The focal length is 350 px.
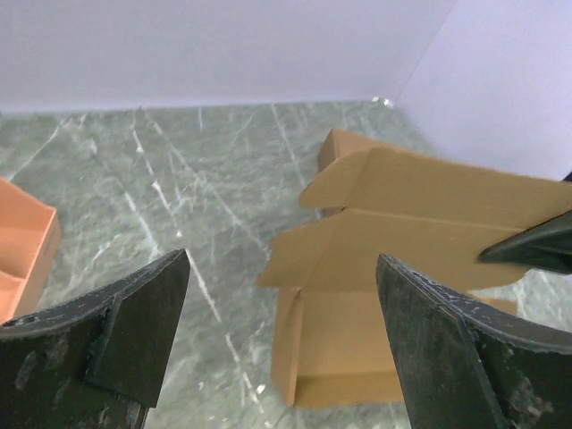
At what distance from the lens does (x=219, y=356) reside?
0.350 metres

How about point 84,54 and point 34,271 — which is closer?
point 34,271

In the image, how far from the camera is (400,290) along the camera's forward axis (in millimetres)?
122

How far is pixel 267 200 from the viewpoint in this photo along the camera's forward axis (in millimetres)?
512

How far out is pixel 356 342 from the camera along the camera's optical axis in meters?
0.361

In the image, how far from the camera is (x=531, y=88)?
25.20 inches

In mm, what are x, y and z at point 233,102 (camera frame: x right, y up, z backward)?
(-96, 213, -649)

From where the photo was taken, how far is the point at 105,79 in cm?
51.0

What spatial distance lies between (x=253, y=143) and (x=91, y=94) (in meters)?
0.253

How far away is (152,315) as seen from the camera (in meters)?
0.114

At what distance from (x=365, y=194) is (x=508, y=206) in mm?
114

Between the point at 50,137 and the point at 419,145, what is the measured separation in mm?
686

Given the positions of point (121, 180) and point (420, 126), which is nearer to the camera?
point (121, 180)

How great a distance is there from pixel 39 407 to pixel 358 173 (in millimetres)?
175

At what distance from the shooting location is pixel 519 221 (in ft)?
0.868

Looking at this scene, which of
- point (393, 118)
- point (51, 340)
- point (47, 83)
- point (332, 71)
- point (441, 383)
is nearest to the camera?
point (51, 340)

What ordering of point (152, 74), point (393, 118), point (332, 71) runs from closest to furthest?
point (152, 74)
point (332, 71)
point (393, 118)

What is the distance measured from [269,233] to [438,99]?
574 millimetres

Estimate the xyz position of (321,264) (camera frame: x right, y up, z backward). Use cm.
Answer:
(2.7, -3.6, -26.1)

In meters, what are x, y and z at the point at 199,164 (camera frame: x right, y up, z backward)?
(-0.126, 0.078, -0.518)

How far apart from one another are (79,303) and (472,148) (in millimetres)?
825

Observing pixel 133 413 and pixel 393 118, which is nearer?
pixel 133 413

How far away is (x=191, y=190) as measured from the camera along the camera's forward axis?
47.9cm
